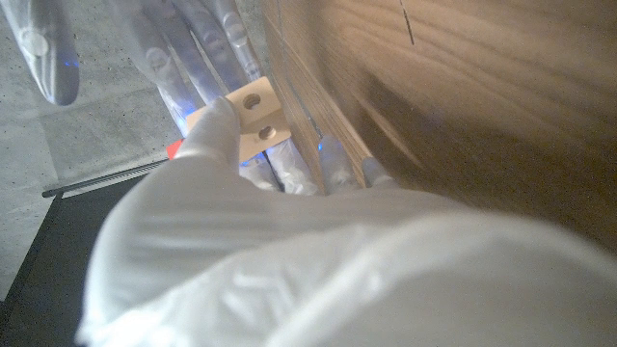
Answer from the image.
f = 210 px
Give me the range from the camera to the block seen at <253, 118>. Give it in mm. 130 mm
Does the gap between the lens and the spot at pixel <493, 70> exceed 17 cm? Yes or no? No
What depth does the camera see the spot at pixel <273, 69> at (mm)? 686 mm
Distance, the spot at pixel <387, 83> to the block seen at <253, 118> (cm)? 11.5 cm
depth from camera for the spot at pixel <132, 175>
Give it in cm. 78.7 cm
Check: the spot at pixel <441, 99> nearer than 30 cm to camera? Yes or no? Yes
